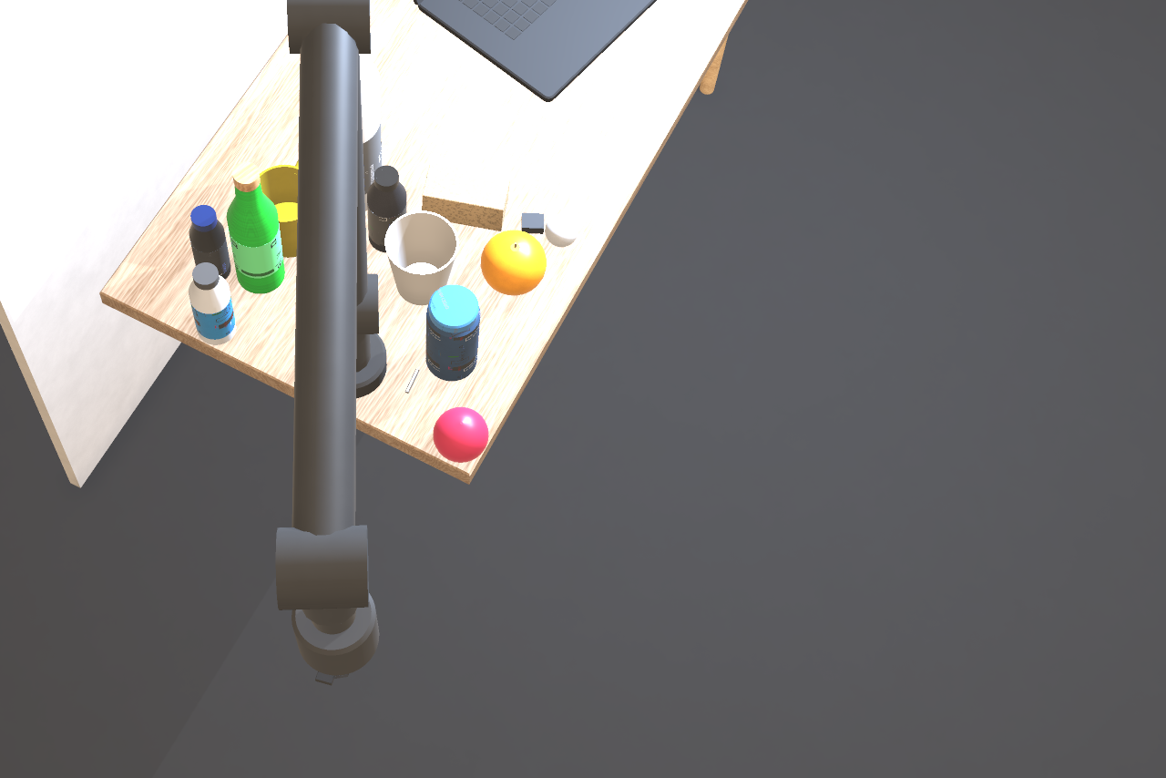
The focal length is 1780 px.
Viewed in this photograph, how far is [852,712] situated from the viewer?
113.76 inches

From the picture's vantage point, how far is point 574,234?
7.426 feet

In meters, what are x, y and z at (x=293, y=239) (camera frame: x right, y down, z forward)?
(-0.359, -0.186, 2.210)

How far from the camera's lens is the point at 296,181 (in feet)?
7.325

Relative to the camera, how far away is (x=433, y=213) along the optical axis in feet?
7.138

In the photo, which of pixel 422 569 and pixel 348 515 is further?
pixel 422 569

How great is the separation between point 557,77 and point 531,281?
341mm

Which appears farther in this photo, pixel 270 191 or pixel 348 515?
pixel 270 191

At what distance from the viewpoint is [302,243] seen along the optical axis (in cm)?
157.9

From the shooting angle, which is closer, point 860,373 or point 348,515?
point 348,515

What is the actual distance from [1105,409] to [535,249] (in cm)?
140.5

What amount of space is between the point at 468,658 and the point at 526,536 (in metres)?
0.233

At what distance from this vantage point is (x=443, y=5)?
7.959 feet

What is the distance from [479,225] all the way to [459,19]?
0.323 metres

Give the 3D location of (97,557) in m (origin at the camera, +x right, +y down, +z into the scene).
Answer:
(-0.789, 0.273, 2.893)

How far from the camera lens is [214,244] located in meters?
2.144

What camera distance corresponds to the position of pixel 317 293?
5.103 feet
